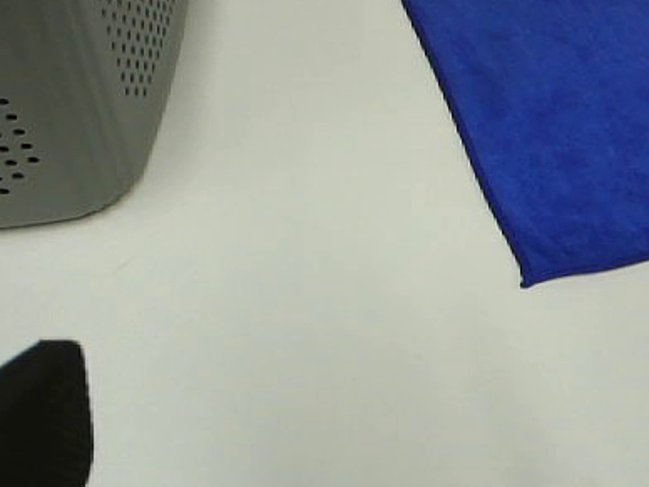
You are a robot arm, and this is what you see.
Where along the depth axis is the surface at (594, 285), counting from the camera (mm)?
~423 millimetres
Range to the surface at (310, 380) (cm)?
~40.2 centimetres
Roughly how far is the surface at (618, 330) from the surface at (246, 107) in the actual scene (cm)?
~25.5 centimetres
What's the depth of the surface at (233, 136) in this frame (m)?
~0.499 metres
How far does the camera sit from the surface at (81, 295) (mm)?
~439 millimetres
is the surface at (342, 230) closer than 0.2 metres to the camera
No
